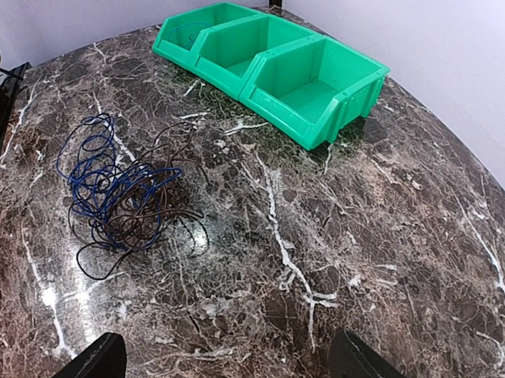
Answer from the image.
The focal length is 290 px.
The distance from the camera to the green three-part bin seen at column 297, row 76 is 39 centimeters.
I need to move sideways to line up with the green three-part bin seen at column 297, row 76, and the move is 10 centimeters to the right.
